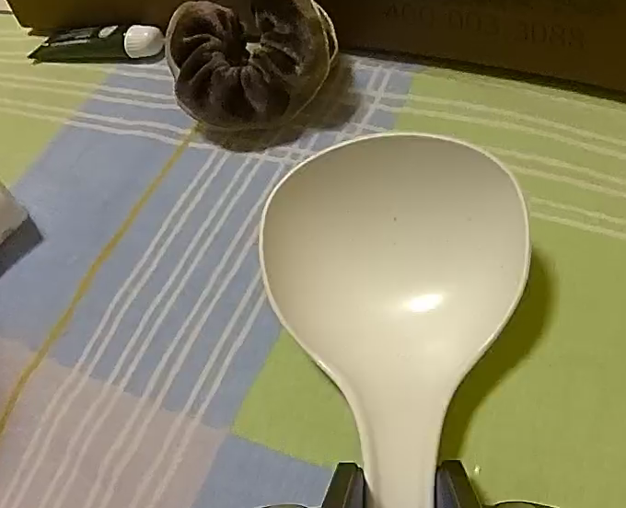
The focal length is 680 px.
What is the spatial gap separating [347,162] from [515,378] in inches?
2.85

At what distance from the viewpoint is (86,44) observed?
0.309 meters

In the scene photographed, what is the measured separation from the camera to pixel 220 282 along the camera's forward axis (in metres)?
0.219

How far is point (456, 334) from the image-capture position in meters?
0.163

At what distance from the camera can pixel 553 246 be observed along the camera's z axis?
201mm

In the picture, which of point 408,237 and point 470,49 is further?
point 470,49

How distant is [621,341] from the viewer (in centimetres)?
17.8

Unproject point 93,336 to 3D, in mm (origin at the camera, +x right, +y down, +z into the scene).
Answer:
(-72, 26, 215)

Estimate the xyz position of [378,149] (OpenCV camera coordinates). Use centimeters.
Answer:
(1.6, -2.6, 17.2)

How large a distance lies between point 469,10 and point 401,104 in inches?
1.70

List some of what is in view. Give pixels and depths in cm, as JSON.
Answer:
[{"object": "dark velvet scrunchie", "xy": [250, 53], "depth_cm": 24.0}, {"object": "dark green tube", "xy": [81, 43], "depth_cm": 31.1}, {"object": "white spoon", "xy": [398, 248], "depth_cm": 17.2}]

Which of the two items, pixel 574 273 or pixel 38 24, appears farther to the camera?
pixel 38 24

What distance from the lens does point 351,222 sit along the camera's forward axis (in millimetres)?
173

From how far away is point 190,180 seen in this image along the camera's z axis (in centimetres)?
25.0

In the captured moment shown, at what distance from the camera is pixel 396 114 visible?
0.248 meters

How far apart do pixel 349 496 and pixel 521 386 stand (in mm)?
77

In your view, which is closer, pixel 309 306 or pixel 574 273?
pixel 309 306

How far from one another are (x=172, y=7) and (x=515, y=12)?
0.153 metres
